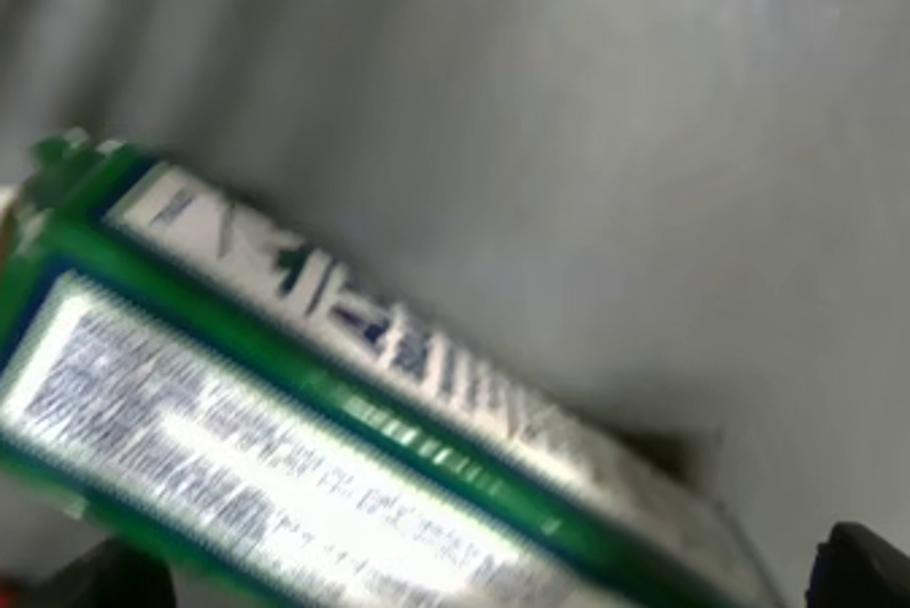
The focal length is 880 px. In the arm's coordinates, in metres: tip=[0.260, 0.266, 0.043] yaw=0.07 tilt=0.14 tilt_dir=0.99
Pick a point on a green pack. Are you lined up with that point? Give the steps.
Green pack: pixel (238, 409)
Where the gripper would land: (486, 574)
Gap right in the picture ≈ -0.023 m
Gap up in the picture ≈ 0.025 m
Picture right, in the arm's axes = (cos(yaw), sin(yaw)) = (cos(0.07), sin(0.07)) = (0.998, 0.070)
Picture up, in the arm's axes = (-sin(yaw), cos(yaw)) = (-0.070, 0.998)
Move = gap right × picture right + gap up × picture up = -0.023 × (0.998, 0.070) + 0.025 × (-0.070, 0.998) = (-0.025, 0.023) m
Goal = tip + move = (0.260, 0.266) + (-0.025, 0.023) = (0.235, 0.289) m
Length of the move = √((-0.025)² + 0.023²) = 0.034 m
Lined up (within 0.02 m)? 0.034 ≥ 0.02, so no
